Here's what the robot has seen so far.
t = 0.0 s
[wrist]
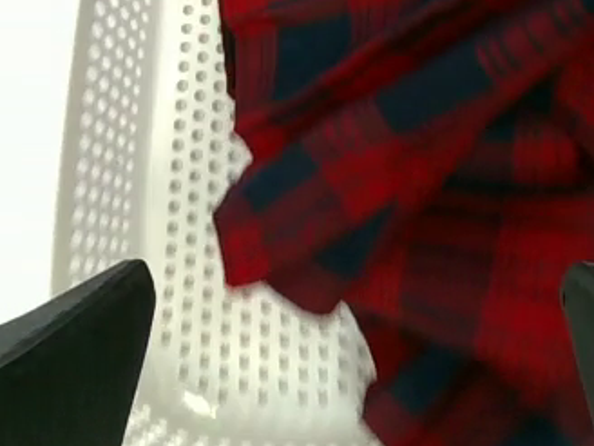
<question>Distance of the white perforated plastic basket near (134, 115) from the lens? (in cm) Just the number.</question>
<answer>39.6</answer>
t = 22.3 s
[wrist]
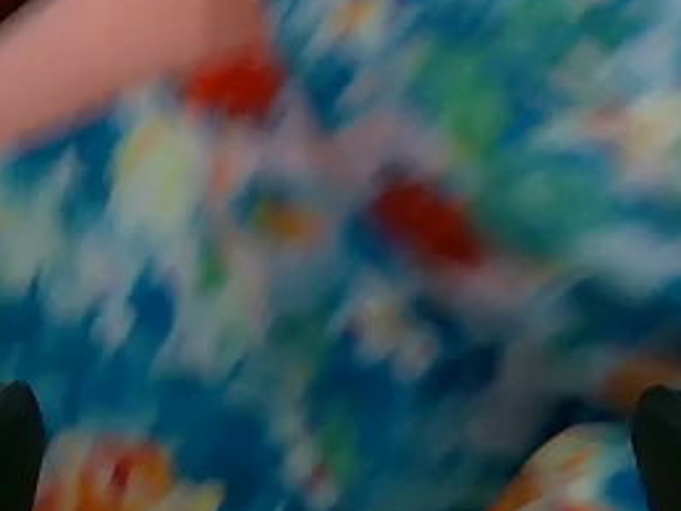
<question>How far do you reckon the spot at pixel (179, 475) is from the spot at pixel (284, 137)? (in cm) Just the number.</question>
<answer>6.8</answer>
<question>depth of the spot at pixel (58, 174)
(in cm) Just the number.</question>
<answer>20.2</answer>
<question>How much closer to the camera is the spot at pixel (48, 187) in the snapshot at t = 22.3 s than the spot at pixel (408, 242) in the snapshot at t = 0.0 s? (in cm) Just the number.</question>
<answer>11.6</answer>
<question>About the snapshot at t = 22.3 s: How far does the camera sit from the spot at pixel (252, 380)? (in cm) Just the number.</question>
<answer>19.5</answer>
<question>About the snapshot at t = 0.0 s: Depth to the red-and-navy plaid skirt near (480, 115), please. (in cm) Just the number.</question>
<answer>24.3</answer>
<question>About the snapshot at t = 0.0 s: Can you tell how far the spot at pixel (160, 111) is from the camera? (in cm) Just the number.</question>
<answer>41.0</answer>
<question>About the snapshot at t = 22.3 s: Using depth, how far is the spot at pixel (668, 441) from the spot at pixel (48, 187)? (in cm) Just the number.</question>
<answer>12.7</answer>
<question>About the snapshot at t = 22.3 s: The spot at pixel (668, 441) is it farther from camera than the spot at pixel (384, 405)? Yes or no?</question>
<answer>No</answer>
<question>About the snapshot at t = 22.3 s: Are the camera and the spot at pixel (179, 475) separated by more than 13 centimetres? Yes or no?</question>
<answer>Yes</answer>
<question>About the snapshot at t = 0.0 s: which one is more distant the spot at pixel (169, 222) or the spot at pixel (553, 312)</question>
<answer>spot at pixel (169, 222)</answer>
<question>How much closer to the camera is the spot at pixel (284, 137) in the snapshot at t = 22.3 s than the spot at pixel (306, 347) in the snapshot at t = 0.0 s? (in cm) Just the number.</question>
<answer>18.1</answer>
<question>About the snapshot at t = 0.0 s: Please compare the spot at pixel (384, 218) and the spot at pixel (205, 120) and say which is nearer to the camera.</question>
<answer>spot at pixel (384, 218)</answer>
